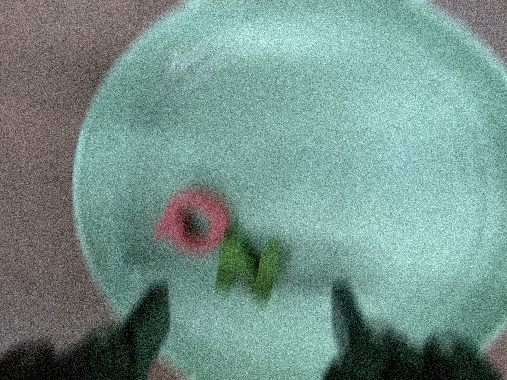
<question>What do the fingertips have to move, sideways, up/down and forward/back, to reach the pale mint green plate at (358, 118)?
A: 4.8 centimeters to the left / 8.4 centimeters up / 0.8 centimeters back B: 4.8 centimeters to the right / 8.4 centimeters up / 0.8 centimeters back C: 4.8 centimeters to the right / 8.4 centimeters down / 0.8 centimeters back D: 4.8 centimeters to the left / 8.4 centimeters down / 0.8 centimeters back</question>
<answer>B</answer>
